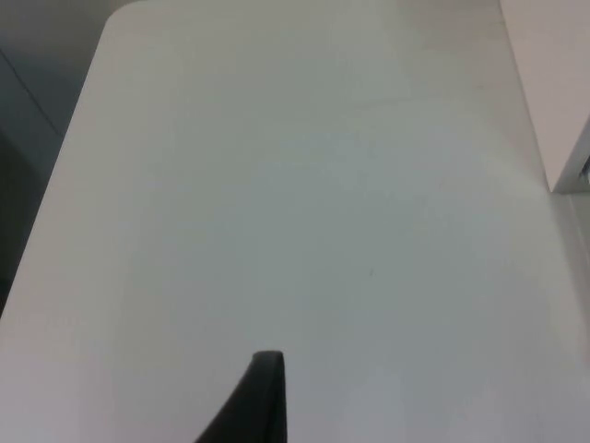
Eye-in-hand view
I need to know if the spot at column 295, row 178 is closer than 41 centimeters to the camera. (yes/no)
No.
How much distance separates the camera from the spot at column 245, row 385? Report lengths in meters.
Approximately 0.101 meters.
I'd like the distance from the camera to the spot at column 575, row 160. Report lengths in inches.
Depth: 17.3 inches.
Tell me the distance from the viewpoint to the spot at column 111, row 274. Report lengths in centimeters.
Roughly 47.7 centimeters from the viewpoint.
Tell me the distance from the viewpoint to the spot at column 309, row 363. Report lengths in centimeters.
Approximately 41.9 centimeters.
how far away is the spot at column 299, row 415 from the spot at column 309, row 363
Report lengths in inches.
About 1.5 inches.
